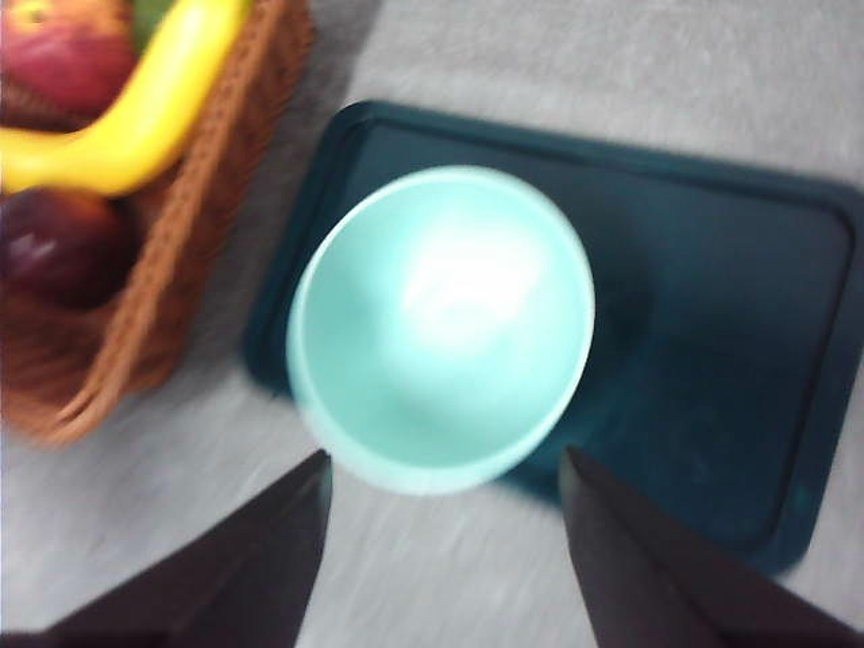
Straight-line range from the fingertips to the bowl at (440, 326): 16 centimetres.
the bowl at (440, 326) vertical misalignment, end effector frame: 3 centimetres down.
